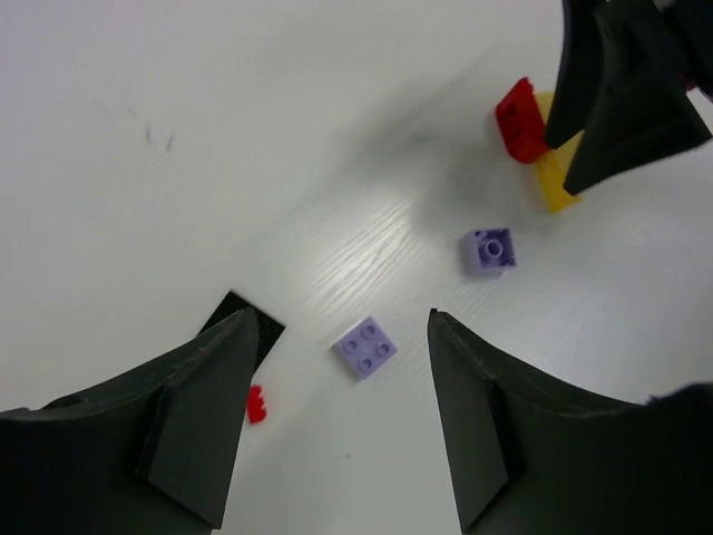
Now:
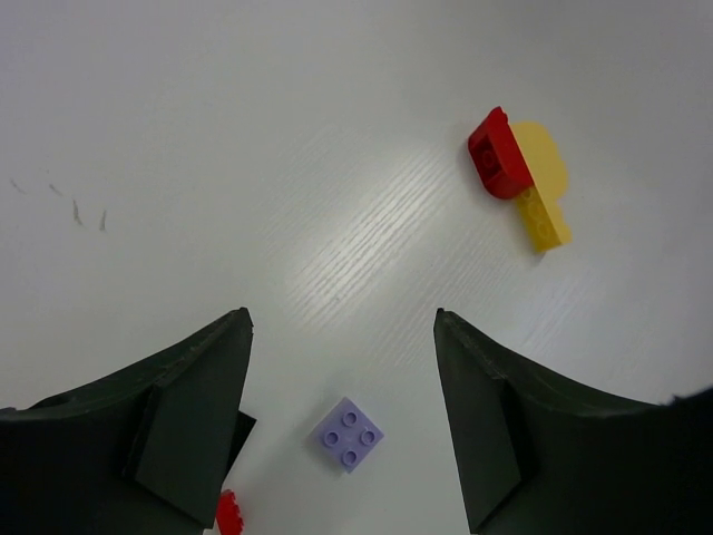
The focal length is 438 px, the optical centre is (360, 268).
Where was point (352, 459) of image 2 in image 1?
[368, 366]
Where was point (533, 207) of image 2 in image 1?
[549, 173]
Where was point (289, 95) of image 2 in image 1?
[339, 53]
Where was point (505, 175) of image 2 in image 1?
[526, 141]
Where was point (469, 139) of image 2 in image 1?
[497, 107]
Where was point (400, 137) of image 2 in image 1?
[434, 100]
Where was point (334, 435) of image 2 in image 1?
[354, 343]
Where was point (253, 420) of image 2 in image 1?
[282, 327]
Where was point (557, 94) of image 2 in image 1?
hidden
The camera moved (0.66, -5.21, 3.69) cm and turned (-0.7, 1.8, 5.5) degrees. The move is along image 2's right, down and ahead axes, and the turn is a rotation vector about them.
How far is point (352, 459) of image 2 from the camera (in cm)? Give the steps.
Match in image 1: (368, 366)
Lens distortion: small
Corrected for the turn = (368, 366) rotated by (0.7, -1.8, -5.5) degrees = (363, 360)
Parallax in y = 360 - 459 = -99 px
Pixels from centre = 360 - 268 = 92 px
Depth = (focal length * move down - pixels from centre * move ahead) / parallax = (438 * (-5.21) - 92 * 3.69) / (-99) = (-2281.98 - 339.48) / (-99) = -2621.46 / (-99) = 26.5 cm
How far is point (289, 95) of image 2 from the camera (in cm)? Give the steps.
Match in image 1: (339, 53)
Lens distortion: small
Corrected for the turn = (339, 53) rotated by (0.7, -1.8, -5.5) degrees = (304, 49)
Parallax in y = 49 - 95 = -46 px
Pixels from centre = 49 - 268 = -219 px
Depth = (focal length * move down - pixels from centre * move ahead) / parallax = (438 * (-5.21) - (-219) * 3.69) / (-46) = (-2281.98 - (-808.11)) / (-46) = -1473.87 / (-46) = 32.0 cm
